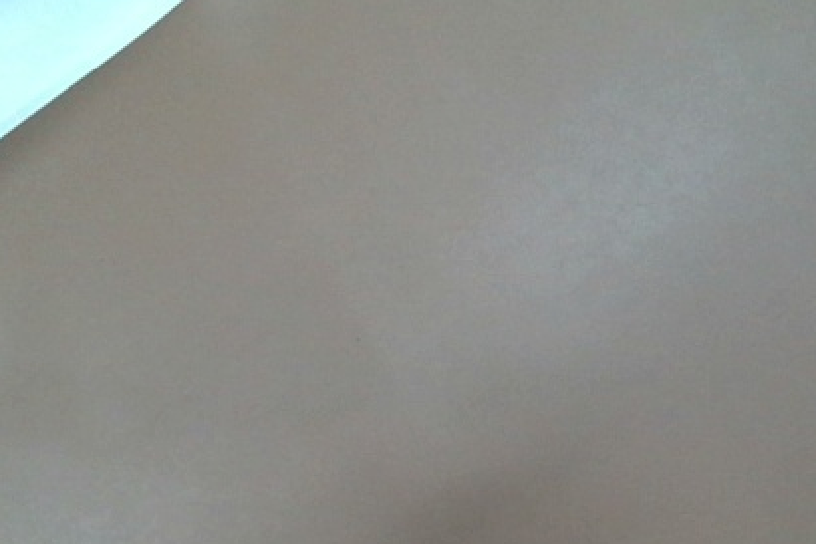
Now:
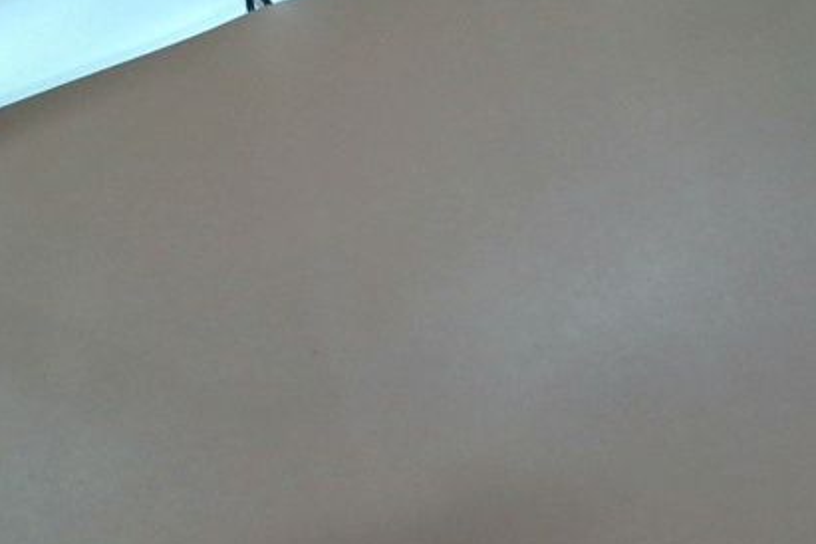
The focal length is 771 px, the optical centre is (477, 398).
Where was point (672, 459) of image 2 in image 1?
[763, 359]
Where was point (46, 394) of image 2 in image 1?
[96, 451]
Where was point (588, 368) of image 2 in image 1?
[651, 284]
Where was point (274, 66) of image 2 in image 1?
[236, 44]
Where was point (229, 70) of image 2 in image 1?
[189, 62]
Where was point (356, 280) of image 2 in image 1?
[382, 253]
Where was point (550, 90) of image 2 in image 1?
out of view
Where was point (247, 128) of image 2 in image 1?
[224, 119]
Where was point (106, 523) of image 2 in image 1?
out of view
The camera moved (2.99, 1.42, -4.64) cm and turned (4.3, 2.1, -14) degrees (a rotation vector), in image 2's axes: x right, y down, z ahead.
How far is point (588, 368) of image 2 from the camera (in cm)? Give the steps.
In image 1: (651, 284)
Lens distortion: small
Without the rotation = (651, 284) rotated by (-4.3, -2.1, 14) degrees = (636, 384)
Parallax in x = 636 - 588 = 48 px
Pixels from centre = 636 - 477 = 159 px
Depth = (focal length * move right - pixels from centre * move ahead) / parallax = (771 * 2.99 - 159 * (-4.64)) / 48 = (2305.29 - (-737.76)) / 48 = 3043.05 / 48 = 63.4 cm
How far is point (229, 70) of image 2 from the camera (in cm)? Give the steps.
In image 1: (189, 62)
Lens distortion: small
Without the rotation = (189, 62) rotated by (-4.3, -2.1, 14) degrees = (248, 64)
Parallax in x = 248 - 229 = 19 px
Pixels from centre = 248 - 477 = -229 px
Depth = (focal length * move right - pixels from centre * move ahead) / parallax = (771 * 2.99 - (-229) * (-4.64)) / 19 = (2305.29 - 1062.56) / 19 = 1242.73 / 19 = 65.4 cm
